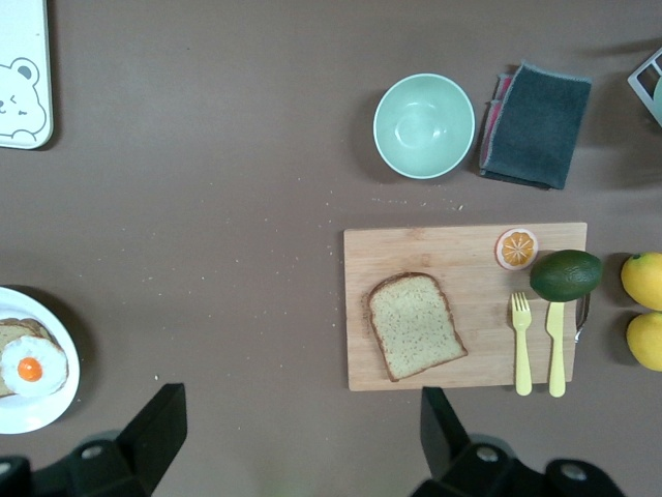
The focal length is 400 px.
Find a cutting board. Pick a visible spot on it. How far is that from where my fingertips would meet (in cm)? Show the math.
Where the fingertips would meet: at (307, 396), depth ≈ 16.4 cm
Cutting board: at (456, 254), depth ≈ 54.1 cm
Forward = object depth - fingertip depth = 54.1 - 16.4 = 37.7 cm
Right of the fingertips ≈ 17.7 cm
Down from the fingertips ≈ -5.4 cm
Distance = √(forward² + right² + down²) = √(37.7² + 17.7² + (-5.4)²) = 42.0 cm
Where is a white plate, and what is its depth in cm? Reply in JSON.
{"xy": [24, 414], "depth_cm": 57.7}
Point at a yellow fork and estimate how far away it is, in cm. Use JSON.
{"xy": [518, 300], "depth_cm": 54.8}
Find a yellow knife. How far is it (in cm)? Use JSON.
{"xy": [554, 315], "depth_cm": 55.5}
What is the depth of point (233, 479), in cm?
62.9
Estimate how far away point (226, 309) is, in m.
0.570
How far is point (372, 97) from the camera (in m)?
0.512
